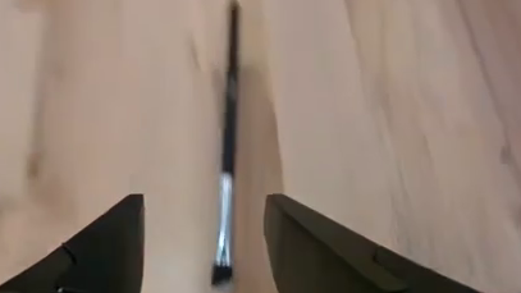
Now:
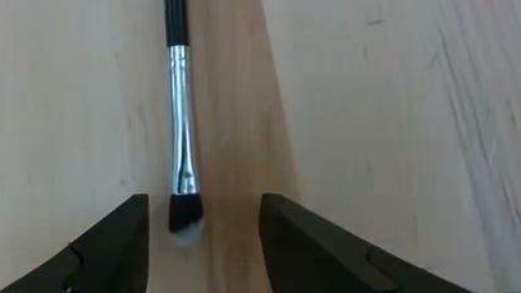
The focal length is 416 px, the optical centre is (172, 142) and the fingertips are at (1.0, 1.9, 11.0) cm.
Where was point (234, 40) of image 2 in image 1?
[261, 177]
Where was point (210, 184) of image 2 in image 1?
[239, 264]
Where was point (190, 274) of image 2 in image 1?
out of view
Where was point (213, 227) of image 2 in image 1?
[238, 289]
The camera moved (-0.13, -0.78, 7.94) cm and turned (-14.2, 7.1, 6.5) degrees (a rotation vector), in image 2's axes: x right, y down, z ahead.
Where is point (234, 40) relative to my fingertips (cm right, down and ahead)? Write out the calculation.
In image 1: (261, 177)
Lens distortion: small
Without the rotation = (261, 177) rotated by (14.2, -7.1, -6.5) degrees = (206, 66)
Disparity in x = 206 - 234 = -28 px
Pixels from centre = 206 - 172 = 34 px
Depth = (focal length × move right - pixels from centre × move ahead) / disparity = (416 × (-0.13) - 34 × 7.94) / (-28) = (-54.08 - 269.96) / (-28) = -324.04 / (-28) = 11.6 cm
Right of the camera = (x - centre x) × depth / focal length = (234 - 172) × 11.6 / 416 = 1.7 cm
Down from the camera = (y - centre y) × depth / focal length = (40 - 142) × 11.6 / 416 = -2.8 cm
Offset = (right, down, depth) - fingertips = (1.7, -2.8, 11.6) - (1.0, 1.9, 11.0) = (0.7, -4.7, 0.6) cm
Between the fingers? no
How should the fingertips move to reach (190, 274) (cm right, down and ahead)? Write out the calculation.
In image 1: out of view, so can't triangulate
Depth ≈ 10.8 cm
Right of the camera = (x - centre x) × depth / focal length = (190 - 172) × 10.8 / 416 = 0.5 cm
Down from the camera = (y - centre y) × depth / focal length = (274 - 142) × 10.8 / 416 = 3.4 cm
Offset = (right, down, depth) - fingertips = (0.5, 3.4, 10.8) - (1.0, 1.9, 11.0) = (-0.5, 1.5, -0.2) cm
Between the fingers? maybe
